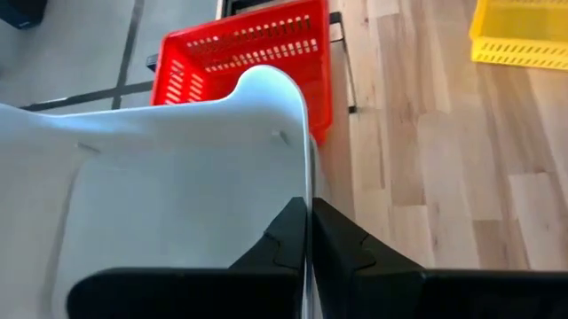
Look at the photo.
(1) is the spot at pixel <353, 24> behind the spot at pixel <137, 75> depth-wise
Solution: No
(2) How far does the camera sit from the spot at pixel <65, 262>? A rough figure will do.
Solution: 19 cm
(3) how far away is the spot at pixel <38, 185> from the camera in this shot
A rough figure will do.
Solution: 19 cm
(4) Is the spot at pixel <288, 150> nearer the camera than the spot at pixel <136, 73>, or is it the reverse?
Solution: The spot at pixel <288, 150>
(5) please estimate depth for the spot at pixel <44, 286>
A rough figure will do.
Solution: 19 cm
